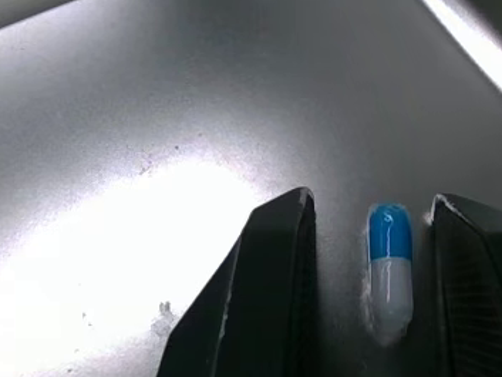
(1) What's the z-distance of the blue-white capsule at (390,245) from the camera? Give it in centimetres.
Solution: About 9.9 cm
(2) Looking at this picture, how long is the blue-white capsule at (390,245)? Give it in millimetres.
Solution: About 24 mm
